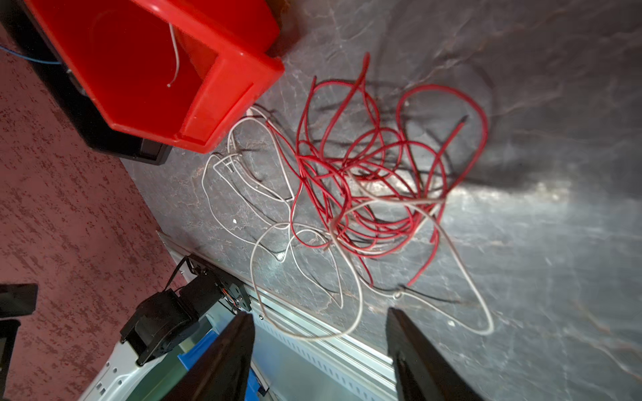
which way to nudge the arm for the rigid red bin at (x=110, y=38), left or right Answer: Left
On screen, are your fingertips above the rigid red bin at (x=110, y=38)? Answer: No
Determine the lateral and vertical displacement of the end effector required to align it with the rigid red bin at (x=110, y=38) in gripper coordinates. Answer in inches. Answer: Left 6.0 inches / up 4.4 inches
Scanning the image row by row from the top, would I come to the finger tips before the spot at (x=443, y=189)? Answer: No
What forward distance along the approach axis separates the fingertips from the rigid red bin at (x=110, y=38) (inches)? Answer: 5.2 inches
